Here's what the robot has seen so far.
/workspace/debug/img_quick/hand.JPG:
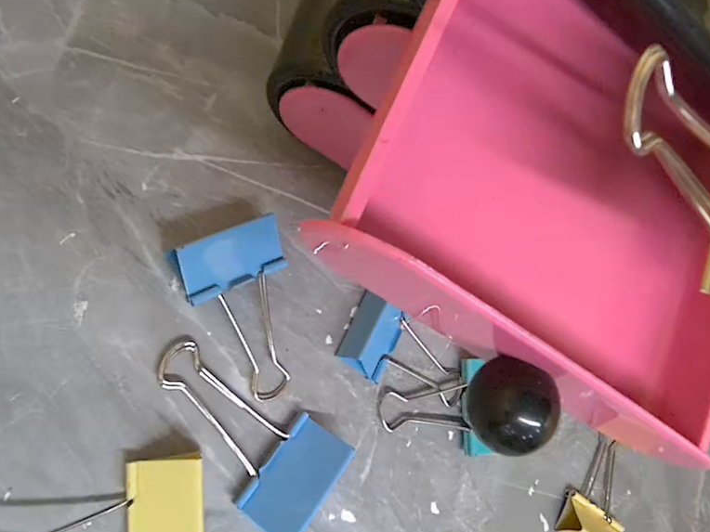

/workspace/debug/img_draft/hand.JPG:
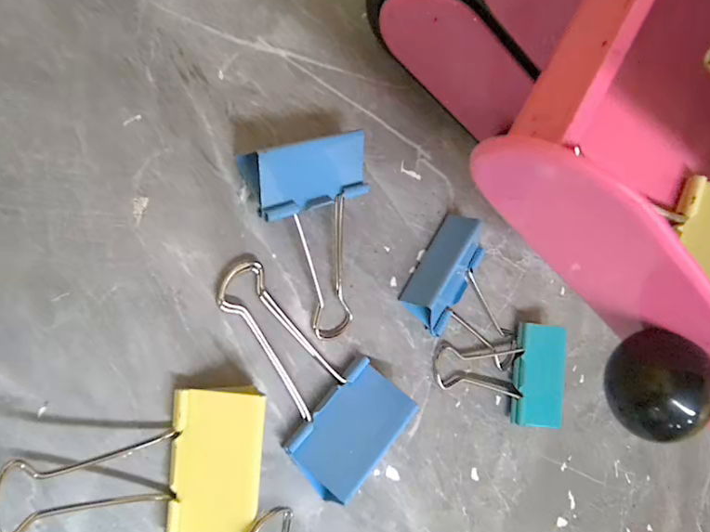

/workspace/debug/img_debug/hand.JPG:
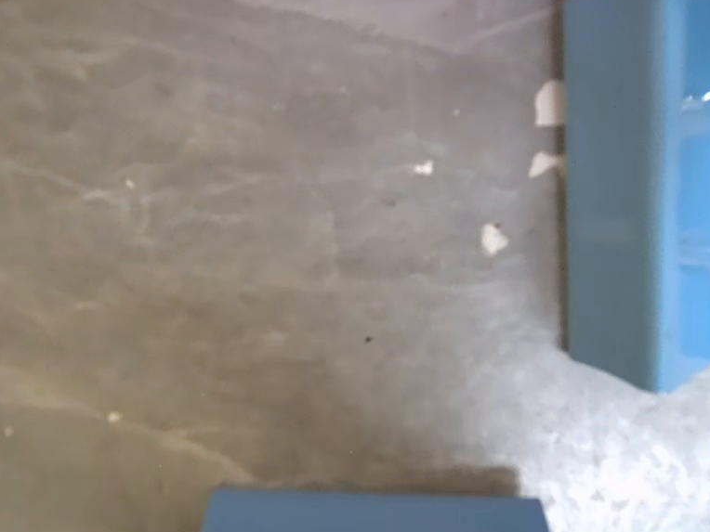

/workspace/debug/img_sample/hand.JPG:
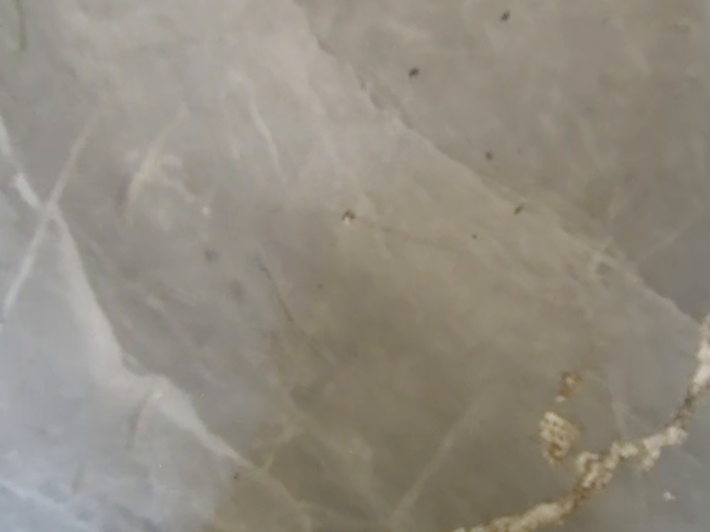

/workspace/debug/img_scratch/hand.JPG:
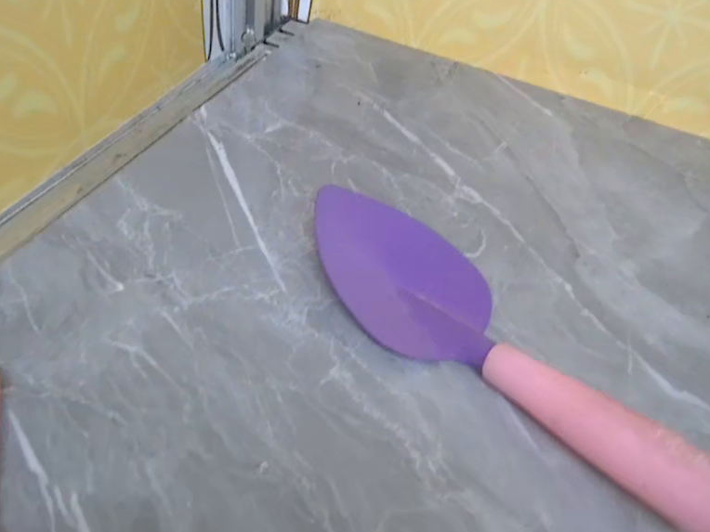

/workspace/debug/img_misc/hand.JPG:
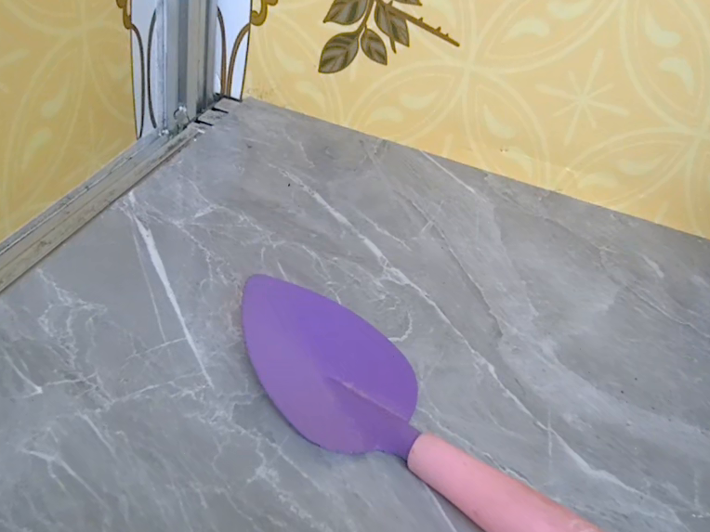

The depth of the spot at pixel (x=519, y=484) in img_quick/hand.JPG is 0.372 m.
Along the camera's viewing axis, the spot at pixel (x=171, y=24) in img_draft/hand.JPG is 0.233 m out.
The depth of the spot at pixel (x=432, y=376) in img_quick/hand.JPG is 0.352 m.
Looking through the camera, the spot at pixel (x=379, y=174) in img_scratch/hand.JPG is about 0.368 m away.
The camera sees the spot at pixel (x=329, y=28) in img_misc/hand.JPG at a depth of 0.513 m.
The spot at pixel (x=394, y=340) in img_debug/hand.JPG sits 0.097 m from the camera.
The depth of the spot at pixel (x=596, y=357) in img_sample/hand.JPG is 0.100 m.
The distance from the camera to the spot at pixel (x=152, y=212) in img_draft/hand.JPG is 0.227 m.
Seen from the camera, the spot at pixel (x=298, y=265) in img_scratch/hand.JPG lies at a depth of 0.300 m.
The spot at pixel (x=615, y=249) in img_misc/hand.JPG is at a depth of 0.445 m.
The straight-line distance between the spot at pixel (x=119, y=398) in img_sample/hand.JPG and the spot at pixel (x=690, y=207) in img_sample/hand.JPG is 0.094 m.
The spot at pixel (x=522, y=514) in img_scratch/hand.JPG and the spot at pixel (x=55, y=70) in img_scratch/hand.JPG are 0.335 m apart.
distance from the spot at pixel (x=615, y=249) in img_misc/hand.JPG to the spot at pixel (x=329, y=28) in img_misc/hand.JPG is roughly 0.277 m
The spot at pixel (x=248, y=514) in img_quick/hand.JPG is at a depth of 0.279 m.
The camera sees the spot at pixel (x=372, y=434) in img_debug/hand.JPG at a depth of 0.097 m.
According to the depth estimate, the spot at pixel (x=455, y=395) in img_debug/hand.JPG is 0.098 m from the camera.
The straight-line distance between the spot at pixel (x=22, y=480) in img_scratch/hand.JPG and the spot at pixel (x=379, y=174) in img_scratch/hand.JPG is 0.236 m.
